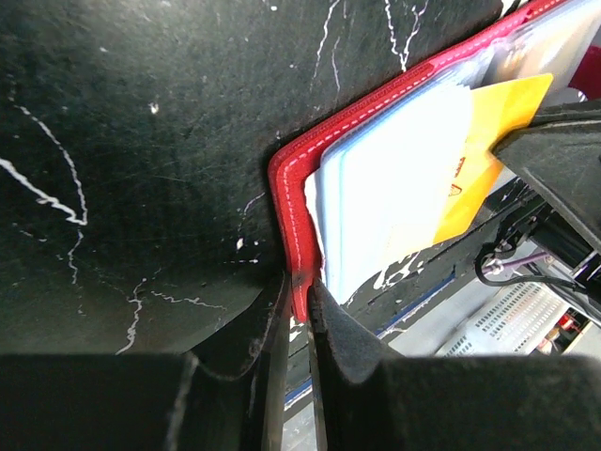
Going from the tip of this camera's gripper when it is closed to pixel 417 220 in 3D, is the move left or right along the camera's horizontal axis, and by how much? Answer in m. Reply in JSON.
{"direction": "right", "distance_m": 0.048}

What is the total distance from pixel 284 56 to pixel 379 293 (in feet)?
0.636

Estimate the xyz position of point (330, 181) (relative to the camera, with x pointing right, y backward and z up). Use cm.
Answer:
(0.8, -11.1, 1.2)

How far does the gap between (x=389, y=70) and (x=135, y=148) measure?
69 millimetres

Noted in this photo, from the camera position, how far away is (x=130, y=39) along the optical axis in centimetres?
6.2

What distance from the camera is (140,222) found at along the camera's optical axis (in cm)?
8.7

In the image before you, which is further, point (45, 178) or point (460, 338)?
point (460, 338)

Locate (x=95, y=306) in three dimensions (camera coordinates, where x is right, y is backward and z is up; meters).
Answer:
(-0.049, -0.095, -0.019)

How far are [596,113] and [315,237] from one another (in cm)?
11.0

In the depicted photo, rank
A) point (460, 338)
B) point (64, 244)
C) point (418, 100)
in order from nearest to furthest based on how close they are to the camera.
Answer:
point (64, 244) < point (418, 100) < point (460, 338)

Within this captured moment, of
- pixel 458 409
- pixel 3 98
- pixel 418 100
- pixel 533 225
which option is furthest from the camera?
pixel 533 225

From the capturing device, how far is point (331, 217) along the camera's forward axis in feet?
0.401

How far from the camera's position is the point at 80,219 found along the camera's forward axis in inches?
3.05

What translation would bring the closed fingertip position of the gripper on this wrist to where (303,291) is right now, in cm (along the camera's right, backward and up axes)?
(0.3, -0.5, -0.6)

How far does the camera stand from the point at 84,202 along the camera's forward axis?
2.97 inches

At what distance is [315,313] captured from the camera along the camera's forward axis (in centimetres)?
10.3

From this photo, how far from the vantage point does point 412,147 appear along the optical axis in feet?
0.409

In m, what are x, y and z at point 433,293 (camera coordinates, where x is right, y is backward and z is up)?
(0.117, -0.357, -0.060)

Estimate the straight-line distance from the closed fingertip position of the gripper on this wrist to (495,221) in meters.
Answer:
0.253

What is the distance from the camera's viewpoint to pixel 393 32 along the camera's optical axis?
9.9cm

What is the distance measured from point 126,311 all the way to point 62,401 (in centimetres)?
7.8

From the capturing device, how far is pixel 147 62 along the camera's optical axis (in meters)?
0.066

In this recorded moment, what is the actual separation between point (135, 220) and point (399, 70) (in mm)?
79

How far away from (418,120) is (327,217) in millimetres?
38

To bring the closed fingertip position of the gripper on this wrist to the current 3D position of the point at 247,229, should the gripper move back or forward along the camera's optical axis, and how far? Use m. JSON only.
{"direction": "back", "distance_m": 0.034}

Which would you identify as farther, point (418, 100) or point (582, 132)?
point (582, 132)

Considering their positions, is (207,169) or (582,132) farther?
(582,132)
